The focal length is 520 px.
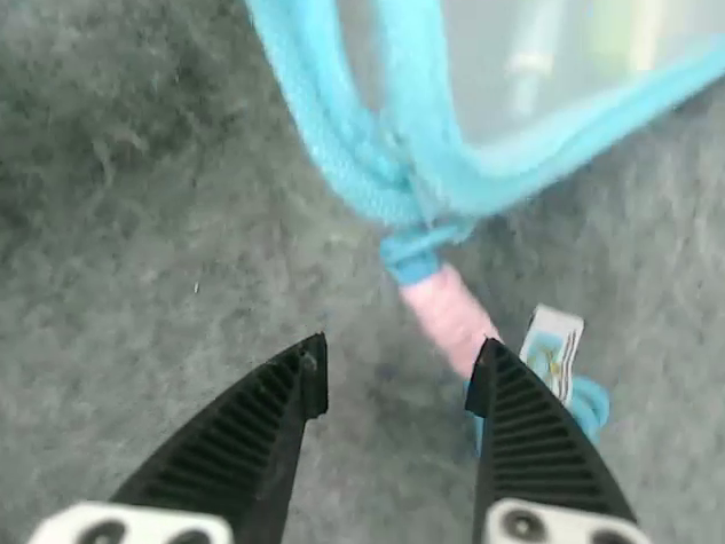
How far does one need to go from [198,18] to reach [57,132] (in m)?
0.056

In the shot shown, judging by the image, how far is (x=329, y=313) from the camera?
0.582 feet

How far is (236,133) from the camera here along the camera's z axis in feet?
0.552

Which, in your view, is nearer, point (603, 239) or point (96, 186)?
point (96, 186)

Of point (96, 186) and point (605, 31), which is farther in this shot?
point (605, 31)

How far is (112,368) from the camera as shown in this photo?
0.545 feet

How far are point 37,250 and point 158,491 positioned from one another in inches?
4.41

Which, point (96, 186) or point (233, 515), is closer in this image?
point (233, 515)

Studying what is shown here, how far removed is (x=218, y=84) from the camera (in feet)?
0.546

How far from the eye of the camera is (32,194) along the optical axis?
0.159 meters

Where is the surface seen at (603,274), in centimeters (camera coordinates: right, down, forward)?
(9.2, 0.1, 19.6)

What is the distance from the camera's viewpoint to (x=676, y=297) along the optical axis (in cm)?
20.3

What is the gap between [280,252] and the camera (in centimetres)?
17.3

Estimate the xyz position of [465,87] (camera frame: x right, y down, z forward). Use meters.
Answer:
(0.037, -0.065, 0.183)

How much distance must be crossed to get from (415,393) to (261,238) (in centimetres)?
7.7

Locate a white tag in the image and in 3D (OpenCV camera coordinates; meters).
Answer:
(553, 341), at (0.072, 0.026, 0.194)

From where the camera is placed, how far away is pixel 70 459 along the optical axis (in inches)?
6.50

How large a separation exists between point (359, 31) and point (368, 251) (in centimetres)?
7.2
